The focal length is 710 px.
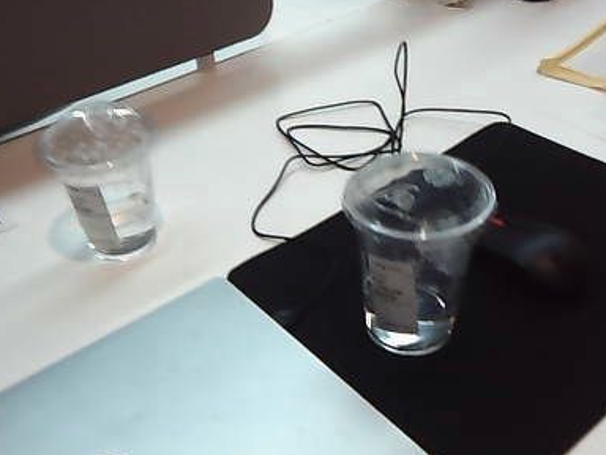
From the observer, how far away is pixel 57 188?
712 millimetres

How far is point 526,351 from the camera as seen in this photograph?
509 mm

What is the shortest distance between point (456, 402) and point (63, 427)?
260mm

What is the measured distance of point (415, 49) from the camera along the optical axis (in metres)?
0.920

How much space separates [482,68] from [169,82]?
0.375 meters

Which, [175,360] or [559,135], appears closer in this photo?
[175,360]

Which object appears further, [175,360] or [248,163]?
[248,163]

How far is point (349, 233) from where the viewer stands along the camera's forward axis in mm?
628

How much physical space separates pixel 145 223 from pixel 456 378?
28.9 cm

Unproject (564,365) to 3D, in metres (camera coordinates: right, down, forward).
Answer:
(0.183, 0.097, 0.499)

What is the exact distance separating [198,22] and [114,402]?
52.8cm

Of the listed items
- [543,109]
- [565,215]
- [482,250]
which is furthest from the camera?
[543,109]

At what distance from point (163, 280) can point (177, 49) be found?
367mm

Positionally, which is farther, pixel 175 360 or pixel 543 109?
pixel 543 109

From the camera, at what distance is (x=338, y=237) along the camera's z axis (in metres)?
0.623

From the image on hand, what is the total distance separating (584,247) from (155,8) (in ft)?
1.717

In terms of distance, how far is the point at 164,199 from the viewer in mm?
690

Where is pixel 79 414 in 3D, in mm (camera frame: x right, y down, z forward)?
(-147, 123, 465)

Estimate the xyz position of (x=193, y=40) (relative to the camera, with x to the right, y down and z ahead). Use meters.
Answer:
(-0.130, -0.221, 0.868)

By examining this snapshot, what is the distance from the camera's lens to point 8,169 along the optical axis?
0.746 m

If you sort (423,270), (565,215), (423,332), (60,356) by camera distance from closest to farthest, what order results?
(423,270) < (423,332) < (60,356) < (565,215)

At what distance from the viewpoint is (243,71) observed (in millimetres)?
896

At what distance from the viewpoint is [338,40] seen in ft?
3.128
